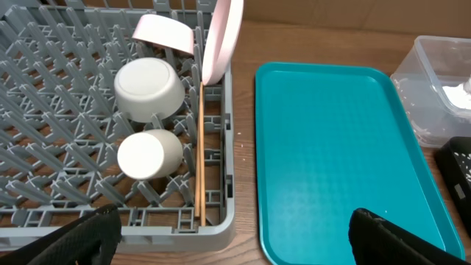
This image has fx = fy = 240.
left/right shift for the teal tray seen at (341, 161) (cm; positive means right) = +18.9
the thin wooden chopstick seen at (202, 92) lateral offset from jaws (cm; count right as positive) = -6.1
the small white cup seen at (151, 148) forward distance from tips along the approach axis (cm) = 18.2
